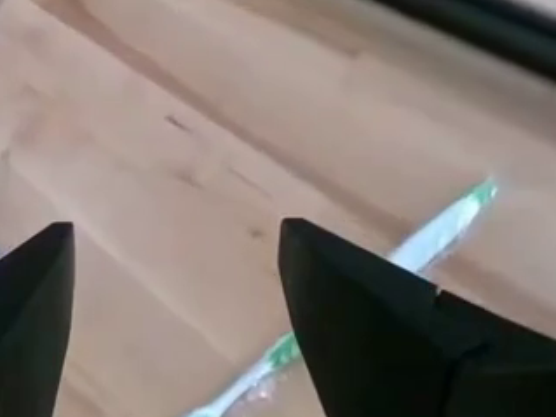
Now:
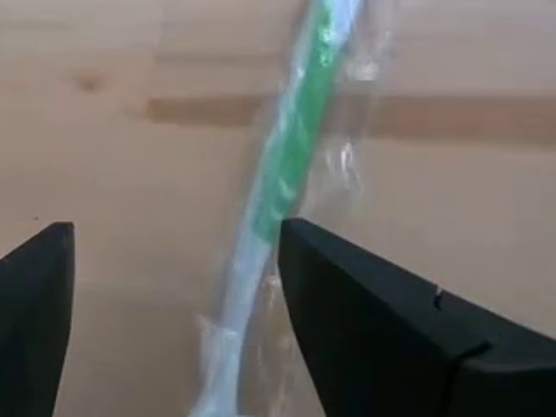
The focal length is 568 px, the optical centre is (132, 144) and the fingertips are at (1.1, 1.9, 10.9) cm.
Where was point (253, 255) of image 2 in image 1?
[261, 369]
